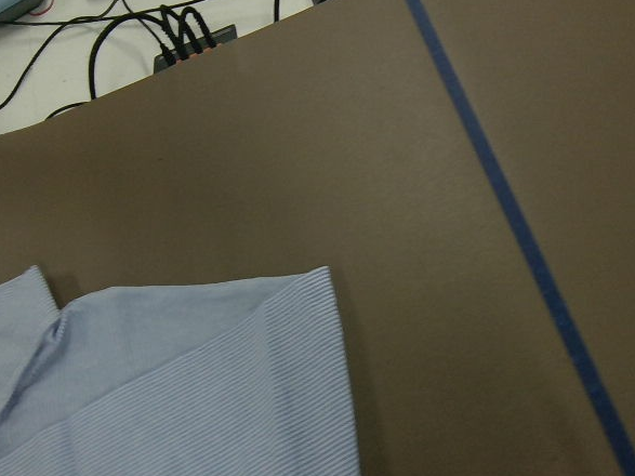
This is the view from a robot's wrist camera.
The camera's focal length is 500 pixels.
From where this photo was taken, how far away is pixel (582, 267) (centimeters)? Digits only. 28.5
In this image, which is closer: pixel (527, 68) or pixel (2, 190)? pixel (527, 68)
i need the depth for pixel (229, 35)
Report lengths in centimeters. Digits only. 51.1
Judge whether pixel (410, 467) lies more than 52 cm away from the camera. Write 1 for yes and 0 for no. 0
How far would I have to move to get from pixel (410, 467) to pixel (527, 68) in a straight line (centimeters)? Digits only. 26.4
Tell me the distance from the viewpoint to pixel (525, 449). Report lengths in centimeters. Digits only. 26.0
From the camera, how far is pixel (0, 70) (centimeters)? Digits only. 60.7
